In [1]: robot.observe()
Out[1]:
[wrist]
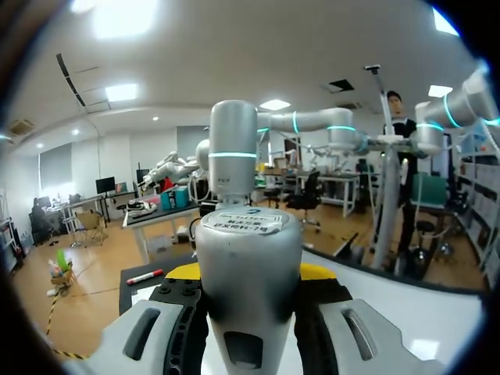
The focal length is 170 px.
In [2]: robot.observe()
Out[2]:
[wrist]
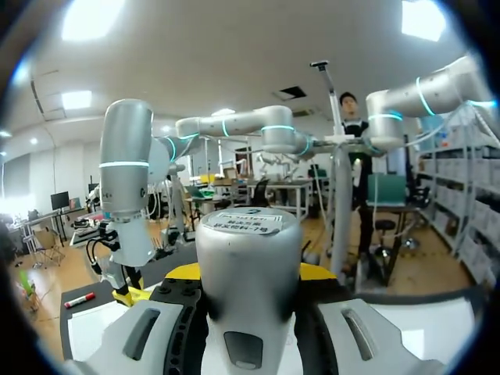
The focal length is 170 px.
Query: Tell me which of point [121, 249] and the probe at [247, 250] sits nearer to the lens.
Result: the probe at [247, 250]
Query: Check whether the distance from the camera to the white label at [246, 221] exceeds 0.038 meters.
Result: yes
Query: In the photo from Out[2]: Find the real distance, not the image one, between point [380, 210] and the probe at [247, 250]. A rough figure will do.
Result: 1.4 meters
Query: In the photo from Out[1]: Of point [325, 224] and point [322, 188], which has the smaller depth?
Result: point [325, 224]
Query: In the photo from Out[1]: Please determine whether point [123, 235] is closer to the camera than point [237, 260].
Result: no
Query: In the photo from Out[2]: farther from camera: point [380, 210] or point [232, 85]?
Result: point [232, 85]
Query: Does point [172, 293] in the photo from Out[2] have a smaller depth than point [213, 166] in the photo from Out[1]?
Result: yes
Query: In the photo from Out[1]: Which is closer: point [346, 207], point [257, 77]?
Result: point [257, 77]
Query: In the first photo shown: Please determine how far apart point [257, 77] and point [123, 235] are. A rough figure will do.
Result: 4.0 meters
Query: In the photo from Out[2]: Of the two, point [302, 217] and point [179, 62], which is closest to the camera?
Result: point [179, 62]
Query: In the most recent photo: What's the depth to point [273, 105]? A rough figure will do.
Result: 3.5 meters
